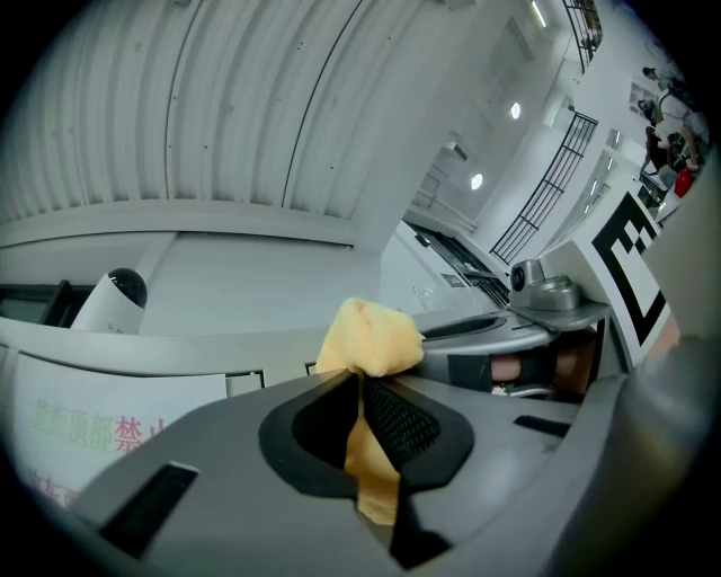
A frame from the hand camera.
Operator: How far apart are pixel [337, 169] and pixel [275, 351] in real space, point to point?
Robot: Somewhere around 116.1 cm.
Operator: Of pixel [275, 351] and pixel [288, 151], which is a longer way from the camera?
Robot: I'd go with pixel [288, 151].
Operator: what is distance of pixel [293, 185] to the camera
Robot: 92.5 cm, roughly.
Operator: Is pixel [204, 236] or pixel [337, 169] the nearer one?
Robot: Pixel [204, 236] is the nearer one.
